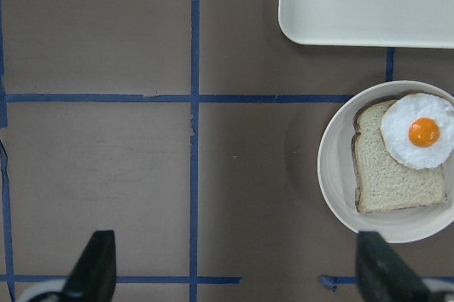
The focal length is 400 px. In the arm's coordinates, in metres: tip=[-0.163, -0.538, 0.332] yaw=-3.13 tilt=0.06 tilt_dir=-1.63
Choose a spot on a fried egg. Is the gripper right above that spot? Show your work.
Fried egg: pixel (420, 123)
Spot straight below the gripper: (213, 130)
Offset right in the image ~ 0.242 m
Offset up in the image ~ 0.006 m
Image right, in the arm's axes = (cos(yaw), sin(yaw)) = (cos(-3.13), sin(-3.13)) = (-1.000, -0.012)
Image up, in the arm's axes = (-sin(yaw), cos(yaw)) = (0.012, -1.000)
Move = offset right * image right + offset up * image up = 0.242 * (-1.000, -0.012) + 0.006 * (0.012, -1.000) = (-0.242, -0.009) m
Goal = tip + move = (-0.163, -0.538) + (-0.242, -0.009) = (-0.405, -0.547) m
Length of the move = sqrt((-0.242)**2 + (-0.009)**2) = 0.242 m
Lined up (within 0.02 m)? 0.242 >= 0.02, so no
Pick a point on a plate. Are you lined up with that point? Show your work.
Plate: pixel (413, 224)
Spot straight below the gripper: (213, 130)
Offset right in the image ~ 0.245 m
Offset up in the image ~ -0.123 m
Image right, in the arm's axes = (cos(yaw), sin(yaw)) = (cos(-3.13), sin(-3.13)) = (-1.000, -0.012)
Image up, in the arm's axes = (-sin(yaw), cos(yaw)) = (0.012, -1.000)
Move = offset right * image right + offset up * image up = 0.245 * (-1.000, -0.012) + (-0.123) * (0.012, -1.000) = (-0.246, 0.120) m
Goal = tip + move = (-0.163, -0.538) + (-0.246, 0.120) = (-0.409, -0.418) m
Length of the move = sqrt((-0.246)**2 + 0.120**2) = 0.274 m
Lined up (within 0.02 m)? 0.274 >= 0.02, so no
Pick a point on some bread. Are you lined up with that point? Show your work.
Bread: pixel (390, 186)
Spot straight below the gripper: (213, 130)
Offset right in the image ~ 0.213 m
Offset up in the image ~ -0.072 m
Image right, in the arm's axes = (cos(yaw), sin(yaw)) = (cos(-3.13), sin(-3.13)) = (-1.000, -0.012)
Image up, in the arm's axes = (-sin(yaw), cos(yaw)) = (0.012, -1.000)
Move = offset right * image right + offset up * image up = 0.213 * (-1.000, -0.012) + (-0.072) * (0.012, -1.000) = (-0.214, 0.069) m
Goal = tip + move = (-0.163, -0.538) + (-0.214, 0.069) = (-0.377, -0.469) m
Length of the move = sqrt((-0.214)**2 + 0.069**2) = 0.225 m
Lined up (within 0.02 m)? 0.225 >= 0.02, so no
